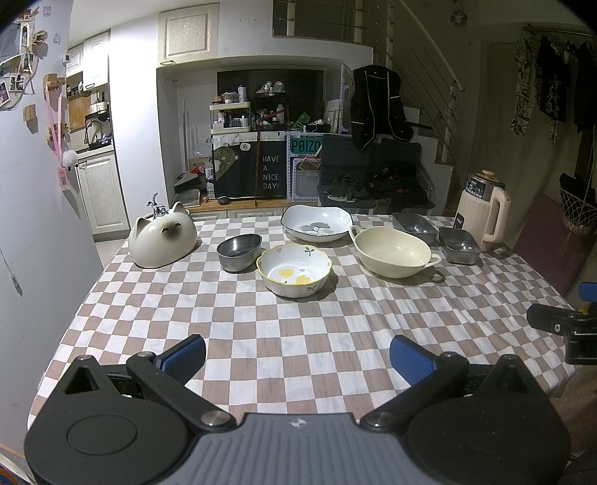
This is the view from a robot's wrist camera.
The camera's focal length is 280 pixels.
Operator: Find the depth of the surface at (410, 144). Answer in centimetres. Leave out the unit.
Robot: 210.7
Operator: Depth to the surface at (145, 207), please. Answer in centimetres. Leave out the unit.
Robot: 214.8
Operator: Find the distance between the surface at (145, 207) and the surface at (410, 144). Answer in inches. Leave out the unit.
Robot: 93.7
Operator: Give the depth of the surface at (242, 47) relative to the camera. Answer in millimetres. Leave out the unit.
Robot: 1532
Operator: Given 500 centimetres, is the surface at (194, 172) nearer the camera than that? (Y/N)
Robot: Y.
